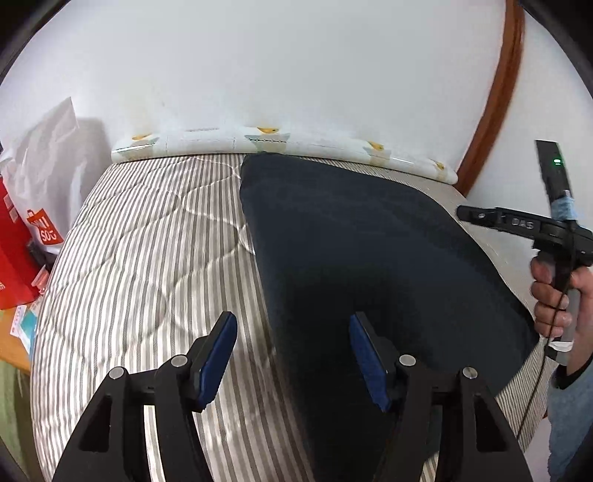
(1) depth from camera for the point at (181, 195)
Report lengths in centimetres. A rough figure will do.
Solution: 28 centimetres.
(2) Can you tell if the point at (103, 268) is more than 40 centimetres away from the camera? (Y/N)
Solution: N.
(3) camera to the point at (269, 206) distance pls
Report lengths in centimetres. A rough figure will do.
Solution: 18 centimetres.
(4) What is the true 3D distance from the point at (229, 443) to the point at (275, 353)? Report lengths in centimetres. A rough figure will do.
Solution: 8 centimetres.
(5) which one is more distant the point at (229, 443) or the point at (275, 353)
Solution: The point at (275, 353).
